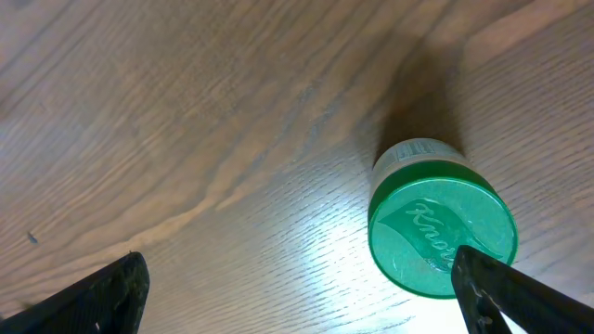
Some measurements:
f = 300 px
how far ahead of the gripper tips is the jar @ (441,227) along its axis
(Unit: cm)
4.4
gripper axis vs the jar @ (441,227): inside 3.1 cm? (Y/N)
N.
